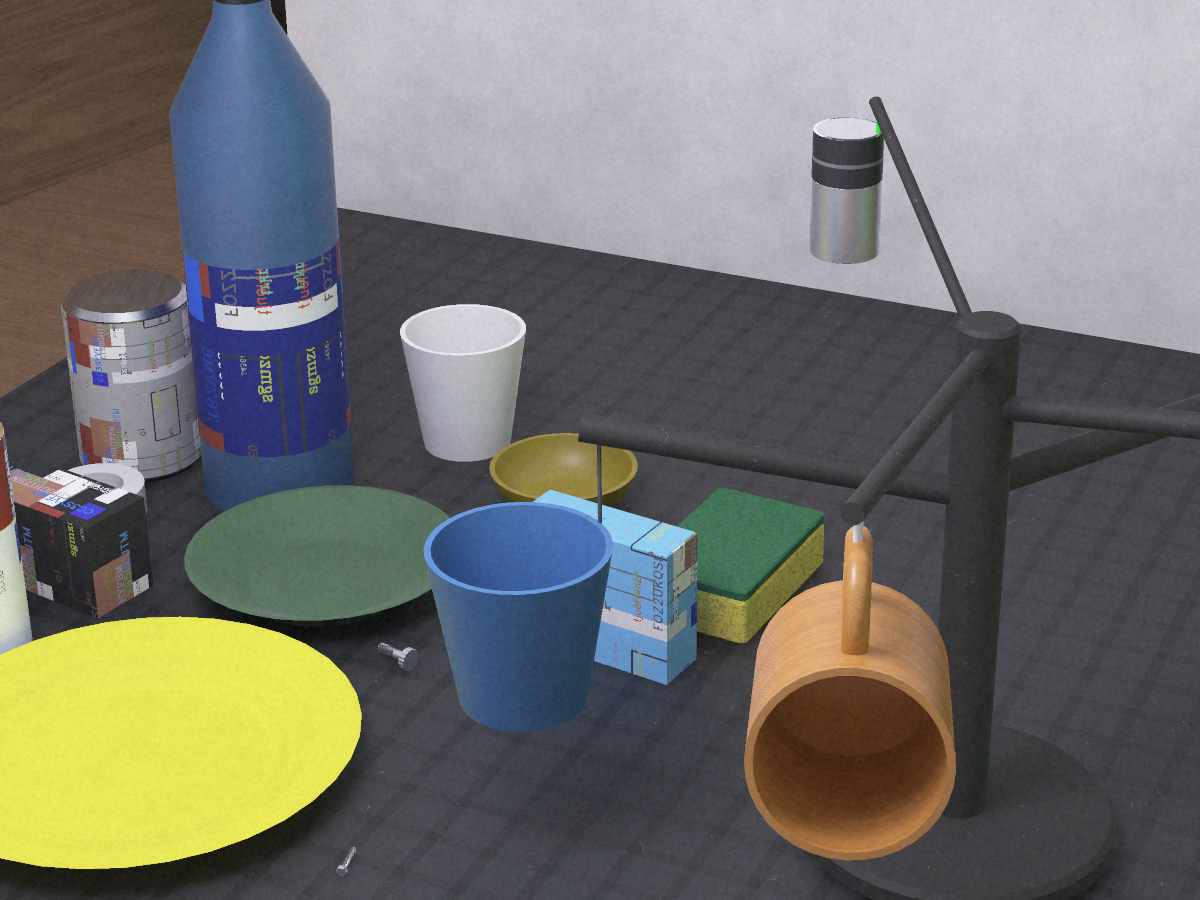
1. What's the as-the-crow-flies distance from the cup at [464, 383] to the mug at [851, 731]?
1.8 feet
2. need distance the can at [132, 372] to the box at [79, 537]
0.5 feet
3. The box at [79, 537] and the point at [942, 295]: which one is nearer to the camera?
The box at [79, 537]
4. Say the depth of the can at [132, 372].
4.6 feet
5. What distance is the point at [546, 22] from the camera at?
5.5 feet
